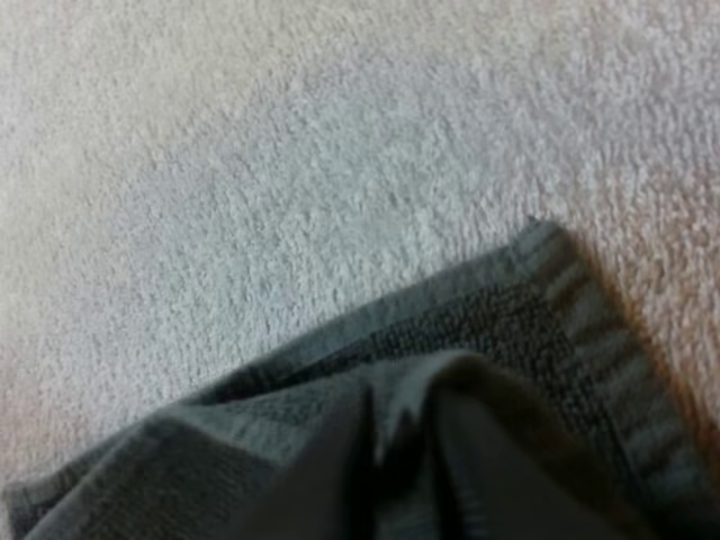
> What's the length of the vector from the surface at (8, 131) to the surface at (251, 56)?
13.9 centimeters
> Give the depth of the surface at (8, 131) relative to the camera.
27.5 centimeters
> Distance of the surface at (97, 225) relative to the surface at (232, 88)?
7.7 centimeters
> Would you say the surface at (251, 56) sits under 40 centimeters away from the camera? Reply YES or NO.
YES
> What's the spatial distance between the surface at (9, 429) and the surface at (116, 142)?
12.2 centimeters
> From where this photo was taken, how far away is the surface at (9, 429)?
26.7 centimeters
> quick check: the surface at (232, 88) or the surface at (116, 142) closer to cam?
the surface at (232, 88)
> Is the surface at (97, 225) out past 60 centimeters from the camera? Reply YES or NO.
NO
